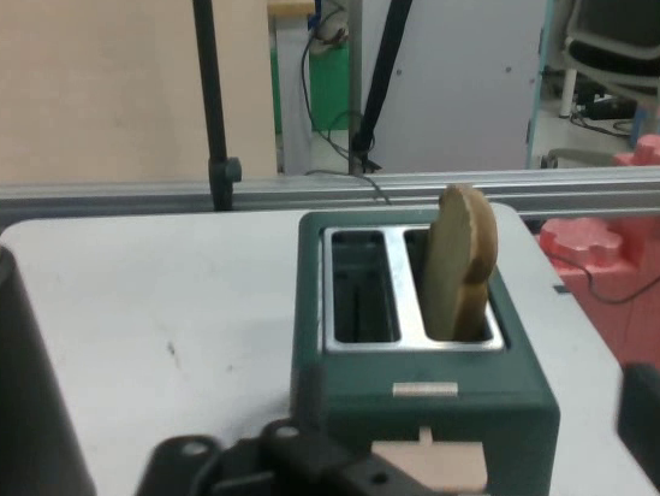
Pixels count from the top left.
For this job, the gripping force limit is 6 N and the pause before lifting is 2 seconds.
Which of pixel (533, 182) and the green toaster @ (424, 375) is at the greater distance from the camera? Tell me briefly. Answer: pixel (533, 182)
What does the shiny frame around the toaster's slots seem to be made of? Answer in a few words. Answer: Silvery metal
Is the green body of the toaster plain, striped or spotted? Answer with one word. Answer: Plain
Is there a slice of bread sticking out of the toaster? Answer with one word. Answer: Yes
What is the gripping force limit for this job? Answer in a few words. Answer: 6 N
